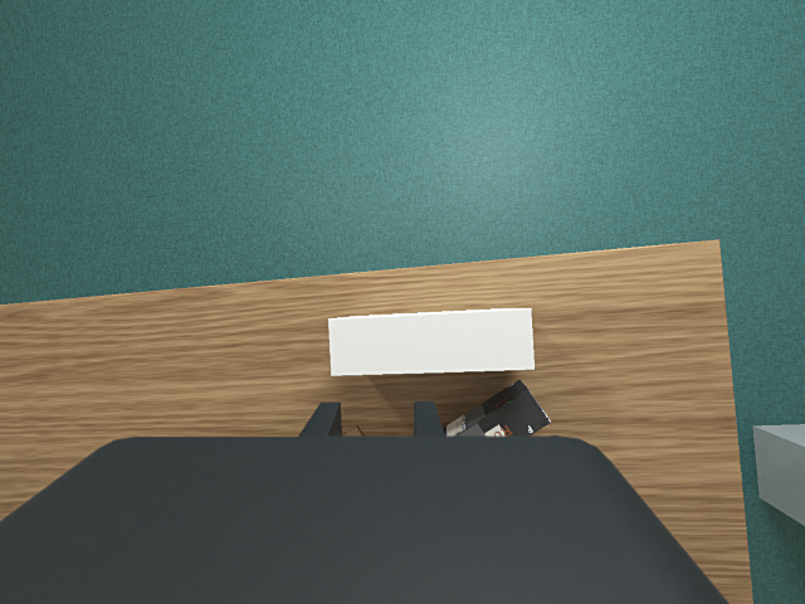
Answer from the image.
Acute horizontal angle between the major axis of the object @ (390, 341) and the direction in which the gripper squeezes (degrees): 3
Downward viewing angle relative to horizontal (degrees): 82
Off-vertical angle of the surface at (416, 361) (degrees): 90
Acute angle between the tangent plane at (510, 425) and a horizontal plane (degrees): 0
